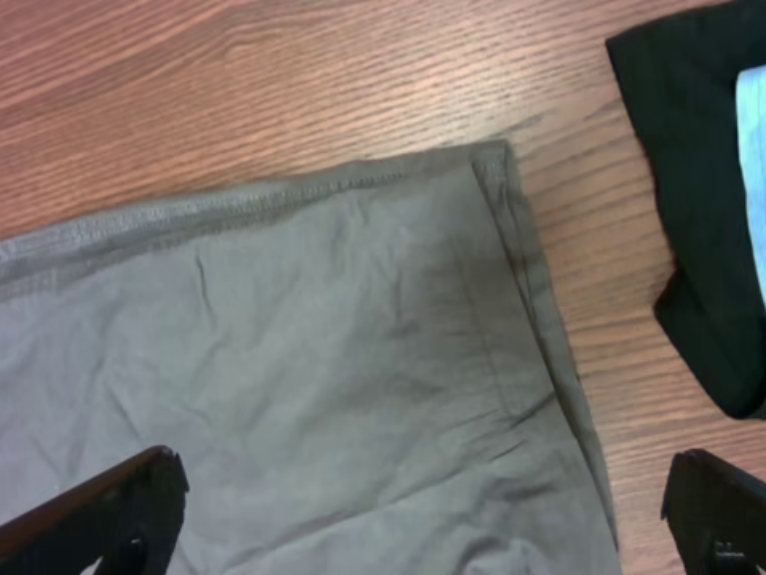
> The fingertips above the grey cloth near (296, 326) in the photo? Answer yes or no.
no
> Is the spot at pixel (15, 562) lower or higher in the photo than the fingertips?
lower
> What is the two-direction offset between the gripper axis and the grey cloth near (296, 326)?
0.081 meters left, then 0.085 meters down
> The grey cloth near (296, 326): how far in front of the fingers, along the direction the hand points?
0.209 meters
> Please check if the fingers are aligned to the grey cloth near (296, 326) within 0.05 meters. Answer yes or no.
no
